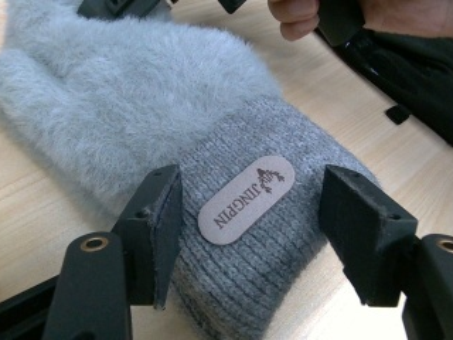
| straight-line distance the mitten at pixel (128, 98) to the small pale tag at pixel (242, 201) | 8 cm. |
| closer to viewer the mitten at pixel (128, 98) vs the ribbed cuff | The ribbed cuff. |
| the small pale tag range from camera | 10 cm. |
